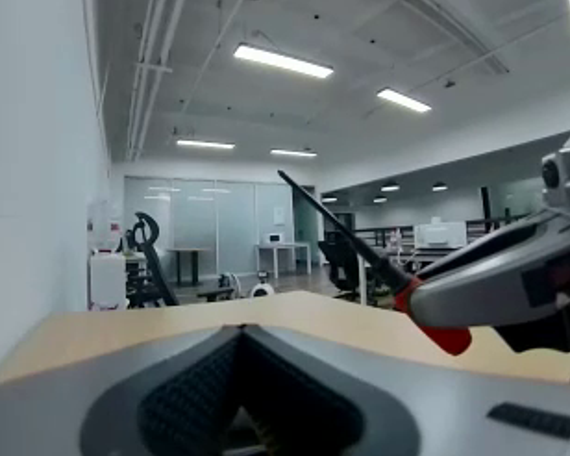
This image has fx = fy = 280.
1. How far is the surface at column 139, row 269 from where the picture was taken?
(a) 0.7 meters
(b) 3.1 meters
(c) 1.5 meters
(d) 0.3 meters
b
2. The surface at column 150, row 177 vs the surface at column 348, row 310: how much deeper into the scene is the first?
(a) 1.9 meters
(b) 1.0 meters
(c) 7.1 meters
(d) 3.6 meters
d
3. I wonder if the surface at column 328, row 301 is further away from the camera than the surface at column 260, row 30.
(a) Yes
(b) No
b
